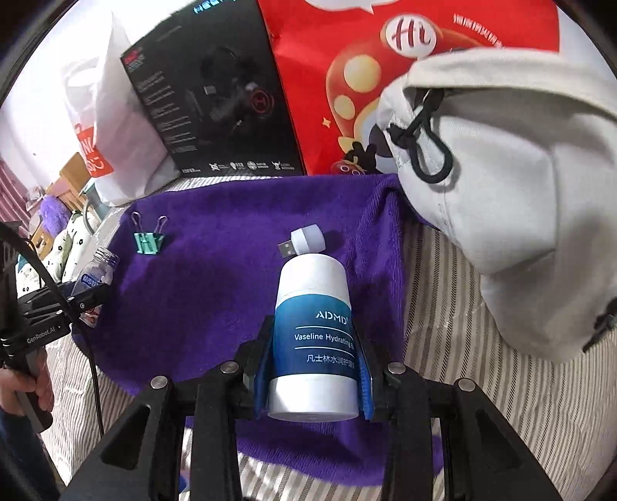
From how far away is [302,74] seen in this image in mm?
139

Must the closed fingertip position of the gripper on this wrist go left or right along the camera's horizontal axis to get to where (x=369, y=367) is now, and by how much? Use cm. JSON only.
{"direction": "right", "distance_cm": 1.8}

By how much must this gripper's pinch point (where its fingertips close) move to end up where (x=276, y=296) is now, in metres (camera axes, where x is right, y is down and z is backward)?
(-0.029, -0.011, -0.046)

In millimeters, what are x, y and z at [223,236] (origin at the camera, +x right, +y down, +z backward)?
(-89, -26, -221)

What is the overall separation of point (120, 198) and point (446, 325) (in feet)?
1.54

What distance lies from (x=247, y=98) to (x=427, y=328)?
0.817 ft

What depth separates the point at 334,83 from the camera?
13.5cm

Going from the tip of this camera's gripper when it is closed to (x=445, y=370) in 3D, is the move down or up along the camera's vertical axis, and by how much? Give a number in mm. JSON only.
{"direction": "down", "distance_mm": 36}

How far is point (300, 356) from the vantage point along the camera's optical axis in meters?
0.08

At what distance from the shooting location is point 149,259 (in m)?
0.23

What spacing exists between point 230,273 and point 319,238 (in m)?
0.08

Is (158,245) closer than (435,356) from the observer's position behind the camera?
No

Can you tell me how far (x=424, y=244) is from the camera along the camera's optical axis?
0.599 ft

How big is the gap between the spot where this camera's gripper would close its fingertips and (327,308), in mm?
42

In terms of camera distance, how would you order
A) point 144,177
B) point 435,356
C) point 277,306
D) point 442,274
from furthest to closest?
point 144,177, point 442,274, point 435,356, point 277,306

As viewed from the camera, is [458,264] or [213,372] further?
[458,264]

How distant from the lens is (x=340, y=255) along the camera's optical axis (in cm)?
18.2

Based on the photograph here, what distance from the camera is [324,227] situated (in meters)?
0.20

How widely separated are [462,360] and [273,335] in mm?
129

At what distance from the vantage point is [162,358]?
0.532ft

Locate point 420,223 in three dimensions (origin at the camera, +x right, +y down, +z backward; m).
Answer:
(0.095, -0.035, -0.195)

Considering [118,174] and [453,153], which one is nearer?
[453,153]

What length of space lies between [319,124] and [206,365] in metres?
0.21

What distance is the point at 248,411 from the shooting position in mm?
61

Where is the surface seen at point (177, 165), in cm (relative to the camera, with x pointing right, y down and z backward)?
(-20.3, -14.5, -29.1)

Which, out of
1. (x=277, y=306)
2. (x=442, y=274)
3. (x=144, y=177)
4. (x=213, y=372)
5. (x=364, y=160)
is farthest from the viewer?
(x=144, y=177)

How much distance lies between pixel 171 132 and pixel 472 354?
39.3 cm
